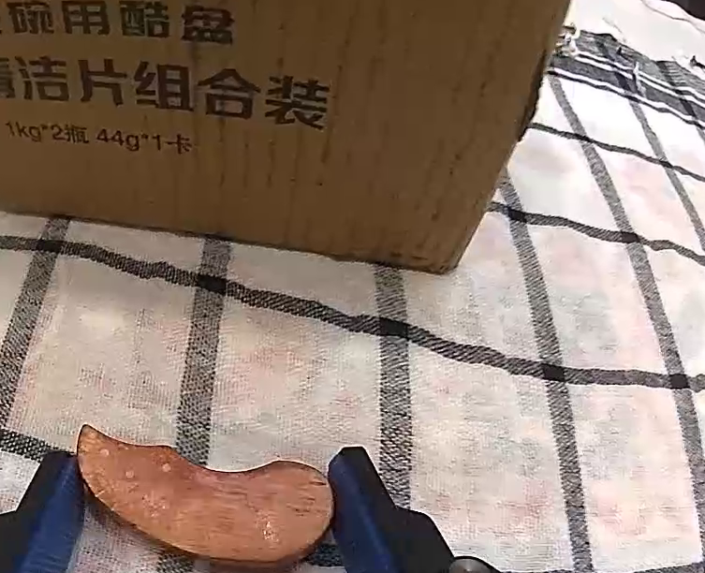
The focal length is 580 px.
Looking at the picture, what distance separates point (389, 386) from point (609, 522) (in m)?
0.073

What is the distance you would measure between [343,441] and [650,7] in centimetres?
52.0

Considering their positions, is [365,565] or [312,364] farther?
[312,364]

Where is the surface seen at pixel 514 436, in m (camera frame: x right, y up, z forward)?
(0.044, -0.038, 0.145)

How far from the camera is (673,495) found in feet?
0.473

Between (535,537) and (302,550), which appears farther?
(535,537)

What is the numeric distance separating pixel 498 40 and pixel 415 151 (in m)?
0.035

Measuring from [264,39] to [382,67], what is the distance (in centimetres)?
2.5

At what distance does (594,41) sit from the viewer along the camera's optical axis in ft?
1.093

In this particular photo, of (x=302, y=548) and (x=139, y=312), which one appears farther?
(x=139, y=312)

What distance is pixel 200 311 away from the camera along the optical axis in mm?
149

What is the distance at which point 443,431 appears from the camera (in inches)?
5.60

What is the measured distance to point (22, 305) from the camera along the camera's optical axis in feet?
0.453

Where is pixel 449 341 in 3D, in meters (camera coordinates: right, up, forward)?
(0.027, -0.015, 0.159)

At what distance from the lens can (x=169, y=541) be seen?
103 millimetres

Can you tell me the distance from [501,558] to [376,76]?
112 mm

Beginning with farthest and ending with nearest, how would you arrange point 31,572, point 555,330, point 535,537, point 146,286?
point 555,330, point 146,286, point 535,537, point 31,572

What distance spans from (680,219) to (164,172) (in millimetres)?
215

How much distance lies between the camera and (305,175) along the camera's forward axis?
0.143 metres

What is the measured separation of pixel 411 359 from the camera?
15.3 centimetres

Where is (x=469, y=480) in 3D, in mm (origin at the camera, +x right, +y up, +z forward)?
(31, -46, 135)

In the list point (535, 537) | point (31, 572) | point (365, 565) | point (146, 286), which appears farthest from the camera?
point (146, 286)

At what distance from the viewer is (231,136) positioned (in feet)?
0.436
